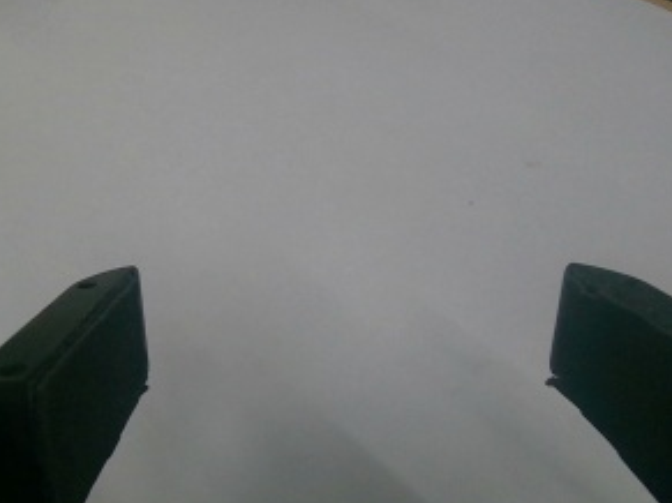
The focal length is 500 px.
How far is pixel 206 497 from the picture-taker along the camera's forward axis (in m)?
0.115

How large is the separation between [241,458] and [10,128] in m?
0.149

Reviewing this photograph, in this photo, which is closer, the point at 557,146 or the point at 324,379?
the point at 324,379

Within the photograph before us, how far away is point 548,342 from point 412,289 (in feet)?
0.148

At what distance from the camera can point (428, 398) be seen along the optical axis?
5.59 inches

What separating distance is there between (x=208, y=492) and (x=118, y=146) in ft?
0.421

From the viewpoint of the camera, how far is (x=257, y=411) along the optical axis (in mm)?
130

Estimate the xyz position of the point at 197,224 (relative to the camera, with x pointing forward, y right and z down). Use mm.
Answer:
(166, -47, -9)

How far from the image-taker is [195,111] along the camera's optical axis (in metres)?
0.204

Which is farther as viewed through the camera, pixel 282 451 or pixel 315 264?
pixel 315 264

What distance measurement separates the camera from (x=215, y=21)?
255 millimetres

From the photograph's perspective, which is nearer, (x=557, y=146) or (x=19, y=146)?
(x=19, y=146)

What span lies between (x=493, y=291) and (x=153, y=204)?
11.8cm

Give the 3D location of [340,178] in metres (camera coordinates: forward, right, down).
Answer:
(0.194, 0.002, -0.028)

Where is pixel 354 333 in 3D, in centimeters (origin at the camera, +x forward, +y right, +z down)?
(15.1, 0.5, 2.5)

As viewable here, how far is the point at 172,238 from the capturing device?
0.161m

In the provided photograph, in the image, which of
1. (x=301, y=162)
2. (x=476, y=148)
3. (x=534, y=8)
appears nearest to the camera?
(x=301, y=162)

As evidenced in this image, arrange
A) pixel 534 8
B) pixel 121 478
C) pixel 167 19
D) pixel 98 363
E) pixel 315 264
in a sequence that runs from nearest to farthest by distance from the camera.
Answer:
pixel 98 363 → pixel 121 478 → pixel 315 264 → pixel 167 19 → pixel 534 8

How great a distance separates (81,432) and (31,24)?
232 millimetres

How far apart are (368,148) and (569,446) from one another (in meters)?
0.128

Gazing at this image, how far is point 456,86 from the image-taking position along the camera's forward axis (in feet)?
0.832

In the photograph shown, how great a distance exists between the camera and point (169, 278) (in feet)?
0.495

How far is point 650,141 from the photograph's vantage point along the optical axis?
0.251m
